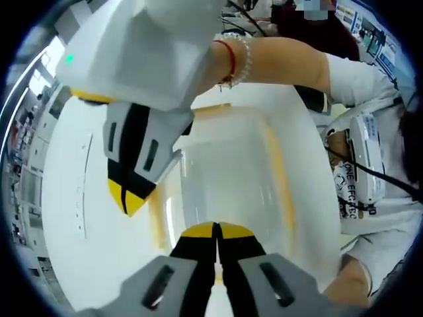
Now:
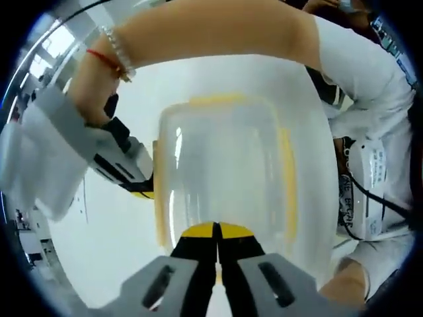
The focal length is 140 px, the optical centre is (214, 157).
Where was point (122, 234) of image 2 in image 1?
[120, 246]
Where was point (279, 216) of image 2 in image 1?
[279, 218]
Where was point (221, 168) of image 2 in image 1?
[217, 175]
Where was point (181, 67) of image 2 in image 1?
hidden
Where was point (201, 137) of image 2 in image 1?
[197, 148]
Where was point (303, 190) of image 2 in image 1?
[299, 191]
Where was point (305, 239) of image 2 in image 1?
[307, 239]
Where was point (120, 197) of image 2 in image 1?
[119, 208]
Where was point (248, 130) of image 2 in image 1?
[240, 139]
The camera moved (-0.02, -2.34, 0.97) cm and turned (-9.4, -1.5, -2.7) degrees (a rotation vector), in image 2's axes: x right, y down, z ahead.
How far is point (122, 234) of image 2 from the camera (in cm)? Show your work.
Same point in image 1: (120, 246)
Lens distortion: too large to triangulate
Depth by eye ~ 20.6 cm
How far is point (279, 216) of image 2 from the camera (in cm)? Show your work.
Same point in image 1: (279, 218)
Lens distortion: too large to triangulate
Depth by eye ~ 18.5 cm
